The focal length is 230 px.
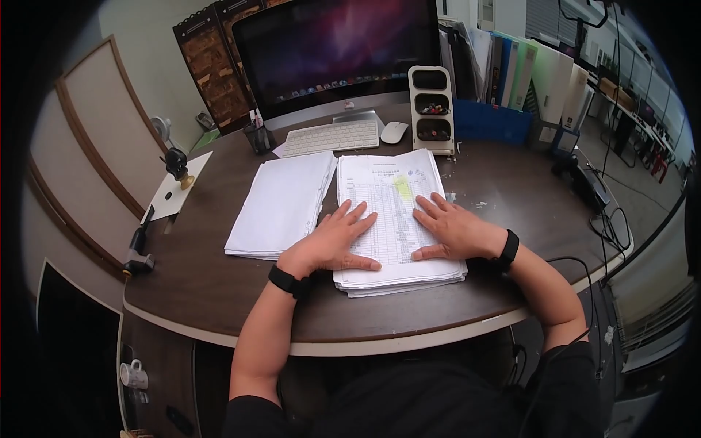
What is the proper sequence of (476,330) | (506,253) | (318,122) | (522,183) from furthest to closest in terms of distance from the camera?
(318,122)
(522,183)
(476,330)
(506,253)

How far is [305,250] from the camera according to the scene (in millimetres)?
306

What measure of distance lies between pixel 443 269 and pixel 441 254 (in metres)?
0.02

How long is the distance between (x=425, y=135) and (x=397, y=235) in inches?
10.31

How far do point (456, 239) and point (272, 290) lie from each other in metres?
0.28

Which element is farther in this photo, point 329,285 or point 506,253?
point 329,285

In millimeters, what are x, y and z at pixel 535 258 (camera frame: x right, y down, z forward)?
(260, 49, 257)

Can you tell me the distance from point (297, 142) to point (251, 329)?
20.38 inches

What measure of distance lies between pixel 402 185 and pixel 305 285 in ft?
0.91

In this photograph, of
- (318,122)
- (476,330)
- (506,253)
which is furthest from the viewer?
(318,122)

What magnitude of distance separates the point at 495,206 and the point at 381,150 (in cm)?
31.6

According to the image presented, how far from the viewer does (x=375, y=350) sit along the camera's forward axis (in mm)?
310

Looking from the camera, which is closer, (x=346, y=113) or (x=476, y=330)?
(x=476, y=330)

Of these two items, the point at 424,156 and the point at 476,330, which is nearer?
the point at 476,330

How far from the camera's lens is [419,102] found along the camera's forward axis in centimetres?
46.5

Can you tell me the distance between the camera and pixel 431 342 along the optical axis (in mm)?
308

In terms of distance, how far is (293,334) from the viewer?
1.080 ft

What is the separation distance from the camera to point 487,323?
30.6 cm

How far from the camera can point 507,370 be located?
0.34 meters

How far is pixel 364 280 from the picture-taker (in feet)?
1.14

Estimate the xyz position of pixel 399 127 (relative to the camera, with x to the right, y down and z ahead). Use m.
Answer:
(0.108, -0.274, 0.578)

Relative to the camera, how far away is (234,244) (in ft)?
1.38

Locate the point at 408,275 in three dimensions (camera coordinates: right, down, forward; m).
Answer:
(0.074, 0.080, 0.344)
